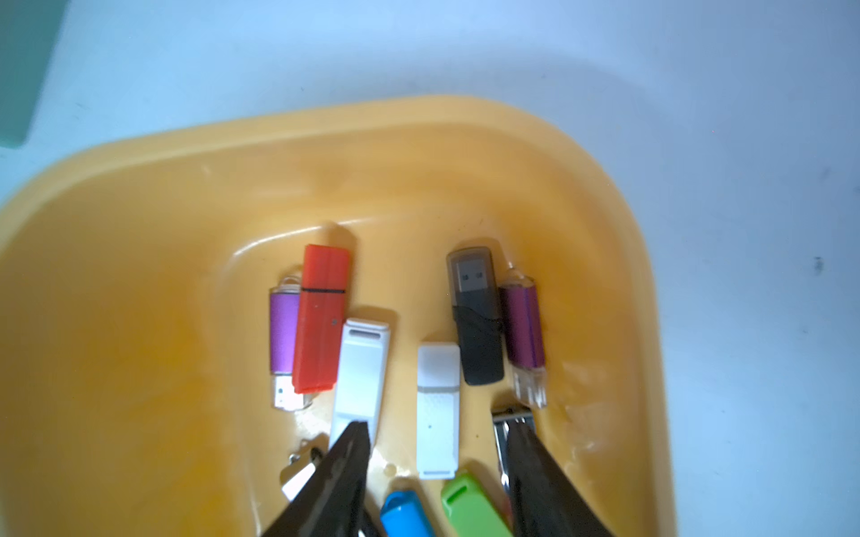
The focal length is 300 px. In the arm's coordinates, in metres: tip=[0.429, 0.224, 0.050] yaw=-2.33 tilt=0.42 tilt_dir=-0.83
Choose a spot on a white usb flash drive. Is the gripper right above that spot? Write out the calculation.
White usb flash drive: pixel (437, 408)
Spot straight below the gripper: (428, 395)
Error right in the image ≈ 0.003 m
Error up in the image ≈ -0.005 m
Image right, in the arm's axes = (cos(yaw), sin(yaw)) = (cos(-2.33), sin(-2.33)) = (-0.688, -0.725)
Image up, in the arm's axes = (-sin(yaw), cos(yaw)) = (0.725, -0.688)
Move = error right × image right + error up × image up = 0.003 × (-0.688, -0.725) + (-0.005) × (0.725, -0.688) = (-0.006, 0.001) m
Target = tip + move = (0.429, 0.224) + (-0.006, 0.001) = (0.423, 0.225) m
Distance to move = √((-0.006)² + 0.001²) = 0.006 m
Lined up (within 0.02 m)? 0.006 < 0.02, so yes
